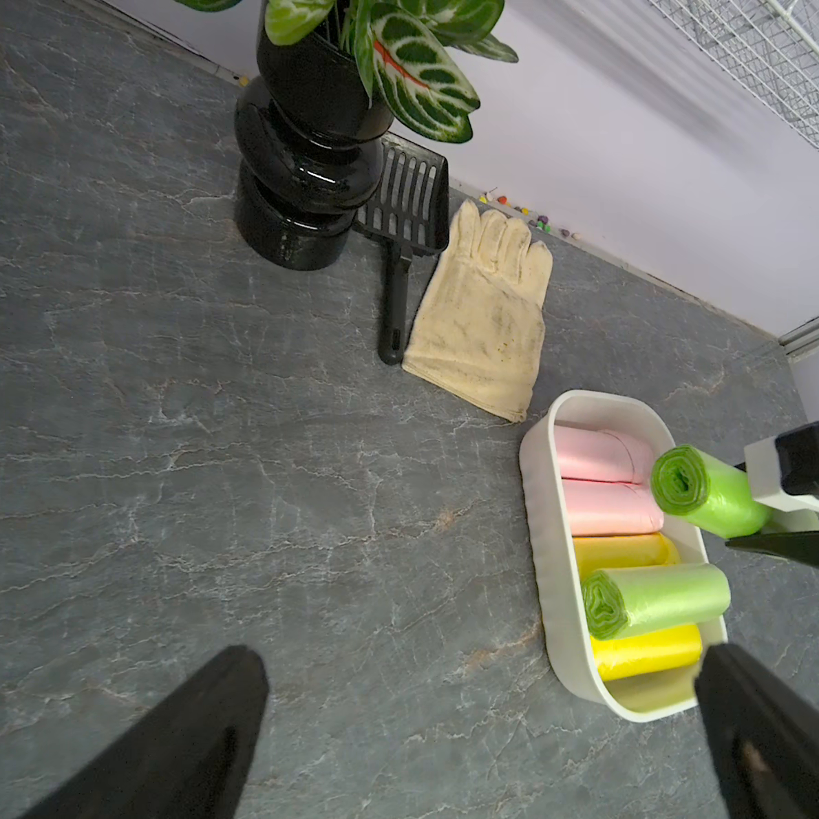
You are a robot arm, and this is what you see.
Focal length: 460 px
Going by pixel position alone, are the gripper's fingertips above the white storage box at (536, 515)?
no
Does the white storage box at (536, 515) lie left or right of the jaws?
right
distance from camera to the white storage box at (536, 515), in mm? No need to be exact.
404 millimeters
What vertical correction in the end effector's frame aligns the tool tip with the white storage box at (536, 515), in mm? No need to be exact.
172 millimeters down
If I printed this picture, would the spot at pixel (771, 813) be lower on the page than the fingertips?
yes
